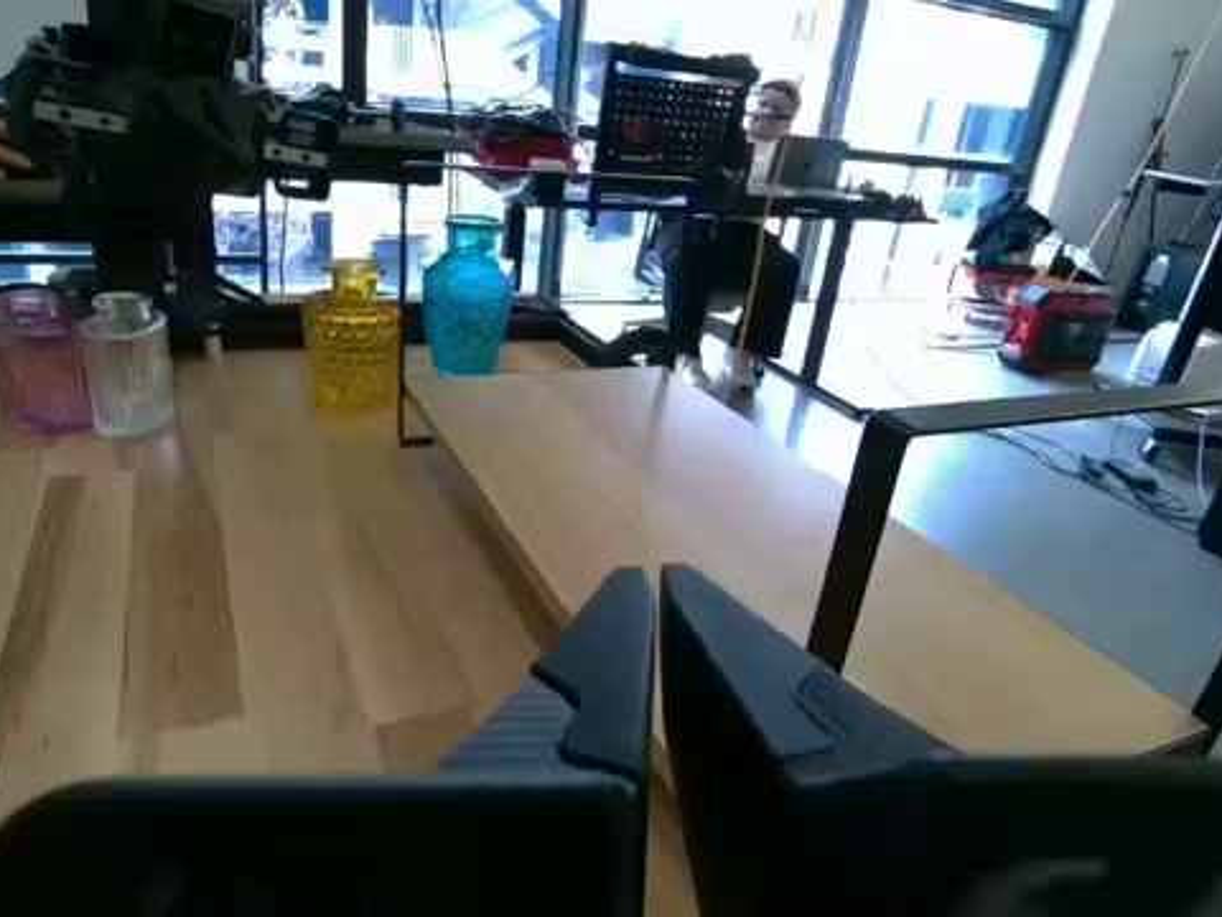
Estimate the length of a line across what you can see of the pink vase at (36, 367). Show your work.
Real size ≈ 8.7 cm
Edge pixels: (25, 292), (46, 433)
Size in pixels = √((46 − 25)² + (433 − 292)²) = 143 px
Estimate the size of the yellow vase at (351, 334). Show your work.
Real size ≈ 11.2 cm
Edge pixels: (351, 261), (351, 408)
Size in pixels = 408 − 261 = 147 px
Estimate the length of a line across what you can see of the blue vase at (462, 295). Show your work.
Real size ≈ 6.8 cm
Edge pixels: (423, 295), (510, 295)
Size in pixels = 510 − 423 = 87 px
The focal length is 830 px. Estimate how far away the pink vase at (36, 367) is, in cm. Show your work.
Distance from the camera = focal length × real size / size in pixels = 830 × 8.7 / 143 = 50.5 cm
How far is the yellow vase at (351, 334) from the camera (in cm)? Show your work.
Distance from the camera = focal length × real size / size in pixels = 830 × 11.2 / 147 = 63.2 cm
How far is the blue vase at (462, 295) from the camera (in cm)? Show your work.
Distance from the camera = focal length × real size / size in pixels = 830 × 6.8 / 87 = 64.9 cm
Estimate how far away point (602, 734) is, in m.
0.062
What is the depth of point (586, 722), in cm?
6.4
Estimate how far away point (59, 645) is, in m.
0.342
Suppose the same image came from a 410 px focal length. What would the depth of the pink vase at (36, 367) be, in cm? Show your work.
Distance from the camera = focal length × real size / size in pixels = 410 × 8.7 / 143 = 24.9 cm
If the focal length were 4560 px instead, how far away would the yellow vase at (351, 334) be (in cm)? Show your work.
Distance from the camera = focal length × real size / size in pixels = 4560 × 11.2 / 147 = 347.4 cm
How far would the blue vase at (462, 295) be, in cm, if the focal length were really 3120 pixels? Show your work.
Distance from the camera = focal length × real size / size in pixels = 3120 × 6.8 / 87 = 243.9 cm
